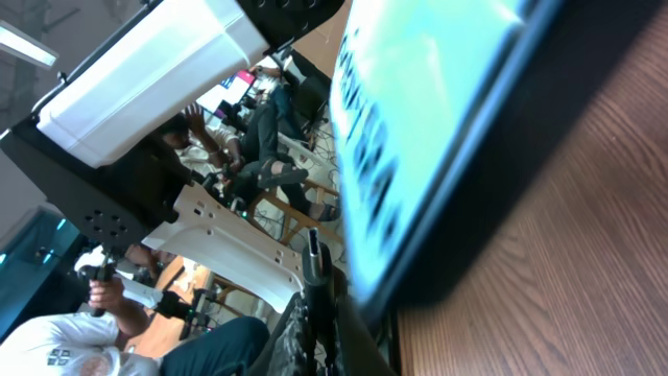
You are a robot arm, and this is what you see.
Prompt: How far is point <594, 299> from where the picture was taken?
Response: about 12.6 in

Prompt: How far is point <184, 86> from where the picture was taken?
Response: about 8.5 in

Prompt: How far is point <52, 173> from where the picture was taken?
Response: about 10.3 in

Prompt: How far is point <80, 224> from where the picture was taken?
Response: about 11.5 in

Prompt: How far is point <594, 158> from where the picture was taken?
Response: about 15.2 in

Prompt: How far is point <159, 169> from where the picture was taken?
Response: about 12.3 in

